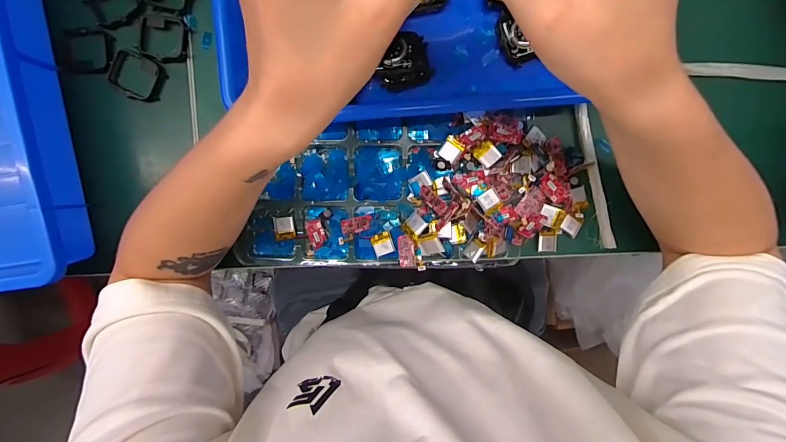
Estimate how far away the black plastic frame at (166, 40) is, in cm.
32.9
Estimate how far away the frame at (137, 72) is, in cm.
33.5
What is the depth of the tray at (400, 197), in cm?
33.4
